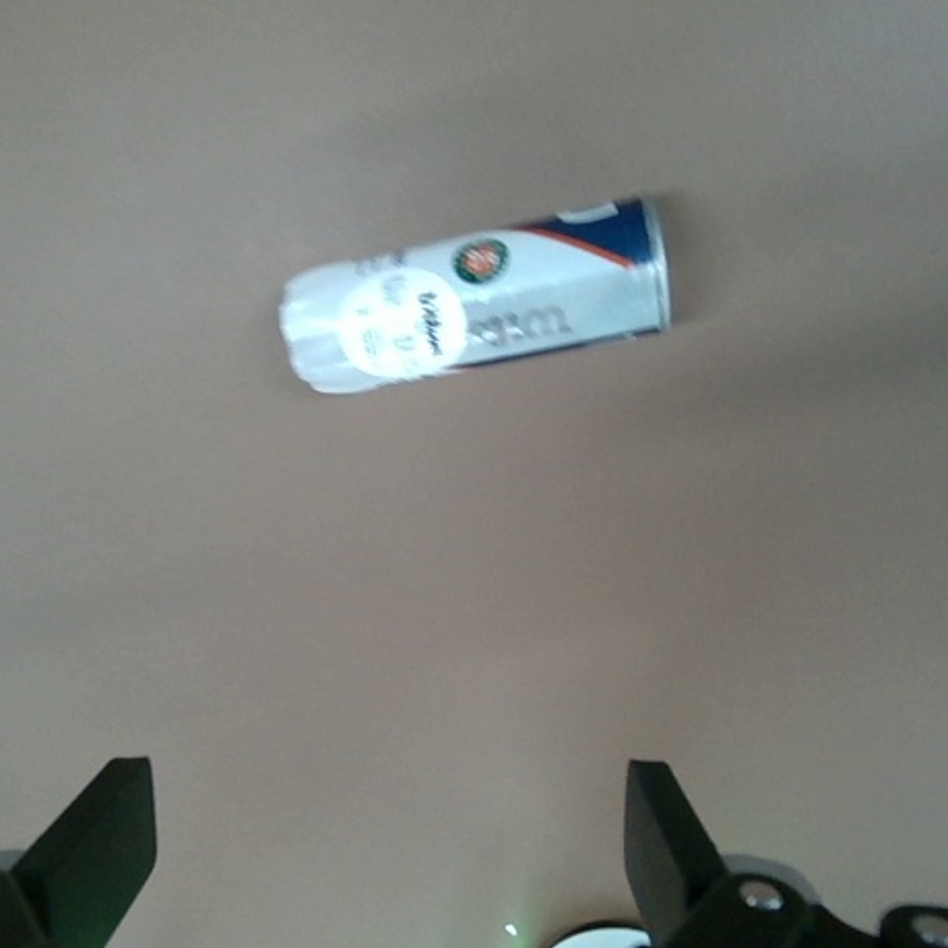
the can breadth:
0.069 m
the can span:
0.209 m
